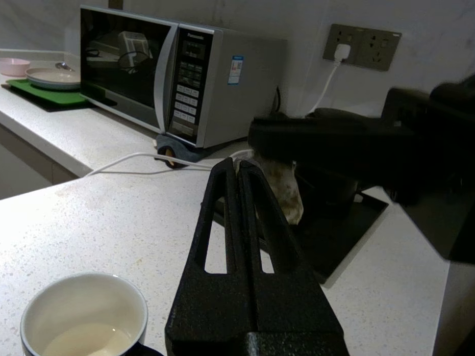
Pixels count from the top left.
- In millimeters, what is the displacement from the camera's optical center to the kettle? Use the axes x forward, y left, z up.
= (630, -232, -8)
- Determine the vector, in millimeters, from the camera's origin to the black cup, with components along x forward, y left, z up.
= (299, 113, -116)
